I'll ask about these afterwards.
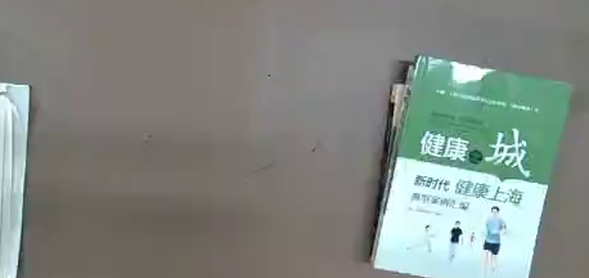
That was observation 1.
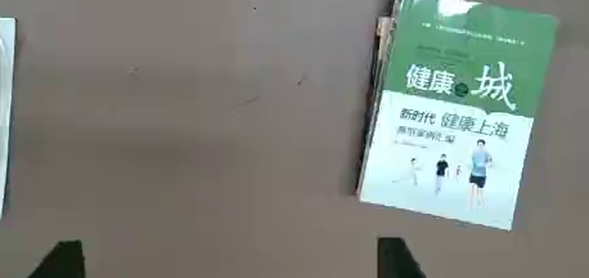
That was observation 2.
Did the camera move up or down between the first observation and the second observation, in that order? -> Down
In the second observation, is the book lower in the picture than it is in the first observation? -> No
